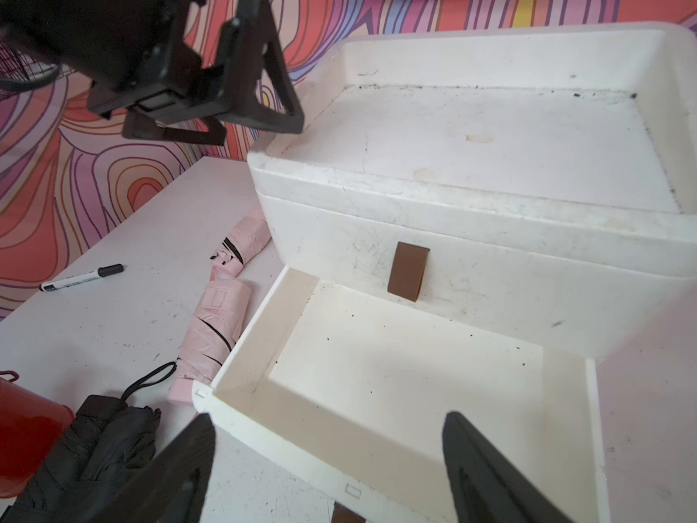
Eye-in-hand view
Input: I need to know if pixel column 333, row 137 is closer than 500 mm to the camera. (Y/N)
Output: Y
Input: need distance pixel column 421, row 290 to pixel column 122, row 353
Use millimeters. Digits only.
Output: 444
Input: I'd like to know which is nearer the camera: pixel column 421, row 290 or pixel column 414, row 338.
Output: pixel column 421, row 290
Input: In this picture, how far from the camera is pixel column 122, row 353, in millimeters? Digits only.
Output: 410
